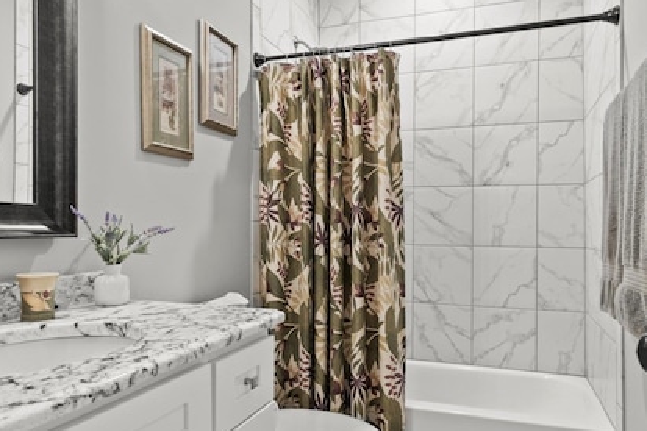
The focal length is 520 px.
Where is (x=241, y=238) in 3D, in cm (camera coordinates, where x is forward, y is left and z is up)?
(221, 35, -10)

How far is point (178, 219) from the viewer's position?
1.81 m

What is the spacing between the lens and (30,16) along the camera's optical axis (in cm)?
127

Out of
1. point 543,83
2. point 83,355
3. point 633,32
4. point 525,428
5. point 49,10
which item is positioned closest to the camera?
point 83,355

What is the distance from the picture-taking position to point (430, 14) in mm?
3005

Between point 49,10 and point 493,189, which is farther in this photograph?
point 493,189

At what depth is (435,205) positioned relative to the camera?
9.51ft

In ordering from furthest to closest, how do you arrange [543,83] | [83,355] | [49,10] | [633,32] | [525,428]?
[543,83] > [525,428] > [633,32] > [49,10] > [83,355]

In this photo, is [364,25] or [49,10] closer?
[49,10]

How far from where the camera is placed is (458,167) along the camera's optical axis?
287cm

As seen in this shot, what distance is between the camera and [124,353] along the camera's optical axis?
0.85 meters

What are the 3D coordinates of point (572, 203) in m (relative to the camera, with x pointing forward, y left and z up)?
(2.64, -1.26, 0.05)

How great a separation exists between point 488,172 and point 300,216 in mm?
1187

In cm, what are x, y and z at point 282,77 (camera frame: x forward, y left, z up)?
(223, 17, 58)

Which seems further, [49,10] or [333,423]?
[333,423]

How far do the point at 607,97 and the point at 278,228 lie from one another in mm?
1391

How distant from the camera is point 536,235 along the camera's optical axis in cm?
270

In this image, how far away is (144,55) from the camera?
5.39 ft

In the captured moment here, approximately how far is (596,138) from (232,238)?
5.35 ft

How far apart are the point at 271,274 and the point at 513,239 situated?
4.42ft

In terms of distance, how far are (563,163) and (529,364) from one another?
1053mm

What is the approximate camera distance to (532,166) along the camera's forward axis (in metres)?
2.73

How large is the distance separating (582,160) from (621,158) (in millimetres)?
1221
